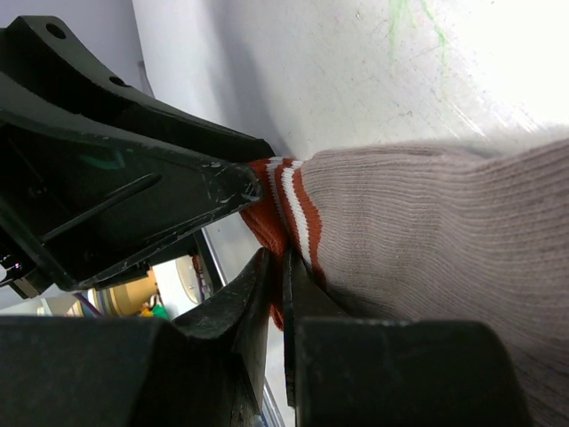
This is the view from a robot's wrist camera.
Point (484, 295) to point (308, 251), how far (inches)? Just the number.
2.7

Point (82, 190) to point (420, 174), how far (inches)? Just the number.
4.6

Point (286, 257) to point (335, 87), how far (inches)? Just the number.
2.4

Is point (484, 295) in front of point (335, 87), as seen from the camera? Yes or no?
yes

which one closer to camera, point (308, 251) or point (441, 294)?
point (441, 294)

